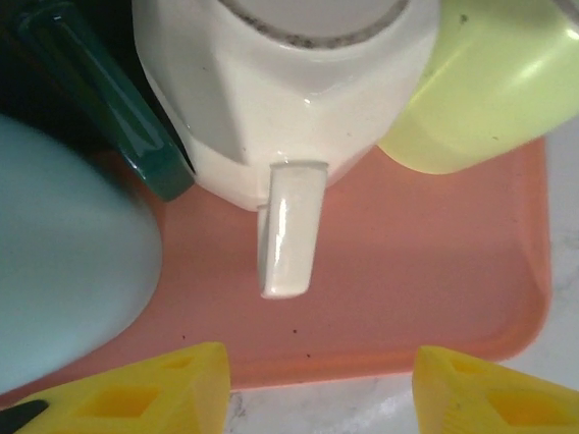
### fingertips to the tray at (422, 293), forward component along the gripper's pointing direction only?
90 mm

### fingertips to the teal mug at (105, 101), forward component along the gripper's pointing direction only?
41 mm

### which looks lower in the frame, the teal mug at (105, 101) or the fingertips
the fingertips

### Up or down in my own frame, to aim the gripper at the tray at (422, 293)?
down

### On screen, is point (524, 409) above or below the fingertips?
below

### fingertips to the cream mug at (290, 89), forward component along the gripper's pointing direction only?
14 mm

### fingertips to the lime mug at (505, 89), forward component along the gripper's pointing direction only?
59 mm

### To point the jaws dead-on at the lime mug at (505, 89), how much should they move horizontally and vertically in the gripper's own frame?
right by 54 mm / up by 54 mm

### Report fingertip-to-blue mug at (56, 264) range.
64 mm

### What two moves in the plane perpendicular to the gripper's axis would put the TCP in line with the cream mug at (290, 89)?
left by 7 mm / up by 60 mm

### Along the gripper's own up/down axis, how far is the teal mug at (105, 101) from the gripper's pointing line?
up by 53 mm

